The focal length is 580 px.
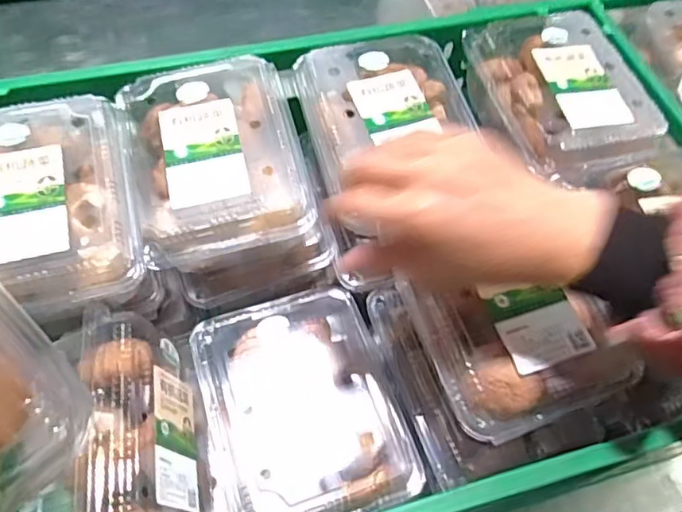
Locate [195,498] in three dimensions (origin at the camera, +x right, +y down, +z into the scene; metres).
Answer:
(-0.099, 0.165, 0.397)

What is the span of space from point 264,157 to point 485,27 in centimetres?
25.0

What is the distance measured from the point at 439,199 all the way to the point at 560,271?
2.90 inches

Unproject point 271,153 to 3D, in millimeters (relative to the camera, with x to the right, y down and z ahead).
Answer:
(-51, -75, 428)

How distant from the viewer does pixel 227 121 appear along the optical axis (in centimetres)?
44.0

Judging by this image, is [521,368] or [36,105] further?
[36,105]

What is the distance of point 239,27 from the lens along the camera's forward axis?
84.2cm

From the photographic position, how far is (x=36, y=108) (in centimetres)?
43.0

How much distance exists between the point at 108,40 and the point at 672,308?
799 millimetres

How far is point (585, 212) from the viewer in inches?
11.95

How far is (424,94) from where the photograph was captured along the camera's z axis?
1.550 feet

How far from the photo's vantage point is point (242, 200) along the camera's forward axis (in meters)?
0.407

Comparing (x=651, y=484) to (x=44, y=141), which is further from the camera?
(x=651, y=484)

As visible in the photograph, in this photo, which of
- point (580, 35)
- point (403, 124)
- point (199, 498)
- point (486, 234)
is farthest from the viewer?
point (580, 35)

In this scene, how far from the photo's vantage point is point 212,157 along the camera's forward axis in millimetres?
426

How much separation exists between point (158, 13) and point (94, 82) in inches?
17.27

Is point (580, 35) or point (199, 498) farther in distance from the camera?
point (580, 35)

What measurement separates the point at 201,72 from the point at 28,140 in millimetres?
141

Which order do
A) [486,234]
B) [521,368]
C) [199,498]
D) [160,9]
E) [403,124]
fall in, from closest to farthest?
1. [486,234]
2. [521,368]
3. [199,498]
4. [403,124]
5. [160,9]

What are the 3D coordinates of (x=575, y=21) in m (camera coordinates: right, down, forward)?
(0.216, -0.217, 0.538)

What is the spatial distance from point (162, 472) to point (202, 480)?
2.01 inches

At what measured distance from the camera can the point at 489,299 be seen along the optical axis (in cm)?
38.1

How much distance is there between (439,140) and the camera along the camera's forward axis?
0.329m
